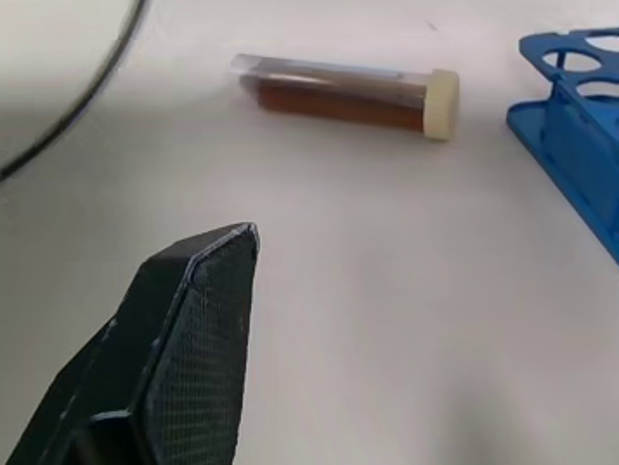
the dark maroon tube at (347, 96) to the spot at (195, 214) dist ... 9.7cm.
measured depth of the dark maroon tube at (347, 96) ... 33.2cm.
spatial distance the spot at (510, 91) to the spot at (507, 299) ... 17.1cm.
